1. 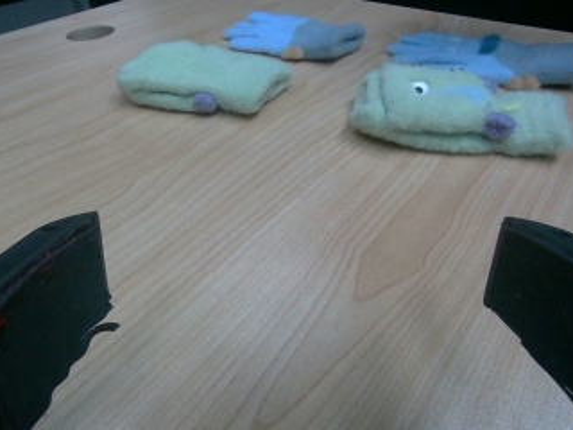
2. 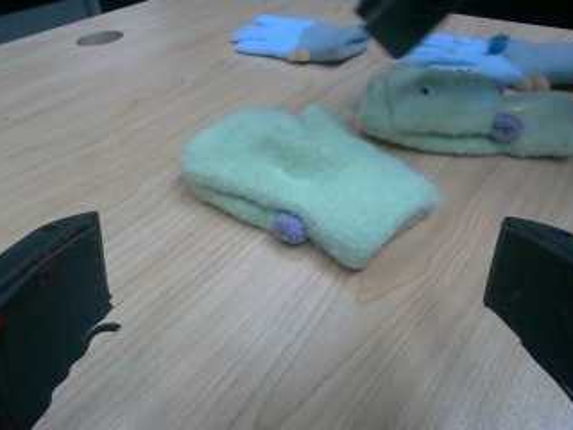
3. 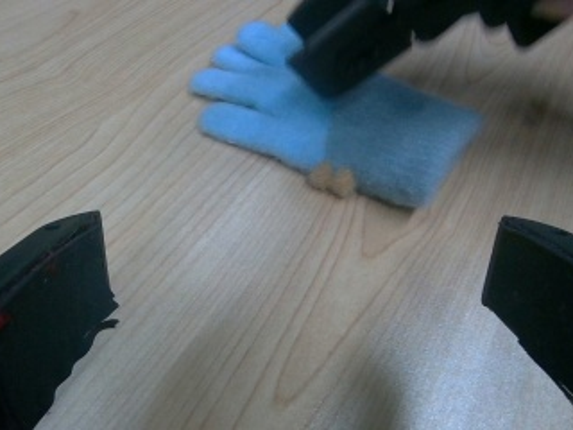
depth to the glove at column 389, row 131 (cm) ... 15.7
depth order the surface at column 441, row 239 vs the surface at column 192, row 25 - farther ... surface at column 192, row 25
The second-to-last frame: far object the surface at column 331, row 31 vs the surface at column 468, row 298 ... surface at column 331, row 31
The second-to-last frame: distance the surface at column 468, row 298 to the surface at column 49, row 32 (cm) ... 50.1
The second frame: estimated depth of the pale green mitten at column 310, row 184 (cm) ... 17.7
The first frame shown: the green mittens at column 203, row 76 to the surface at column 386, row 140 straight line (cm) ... 12.8
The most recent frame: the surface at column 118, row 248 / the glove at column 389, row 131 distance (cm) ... 11.2
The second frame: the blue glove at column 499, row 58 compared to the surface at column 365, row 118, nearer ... surface at column 365, row 118
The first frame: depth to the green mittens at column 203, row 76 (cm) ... 25.9
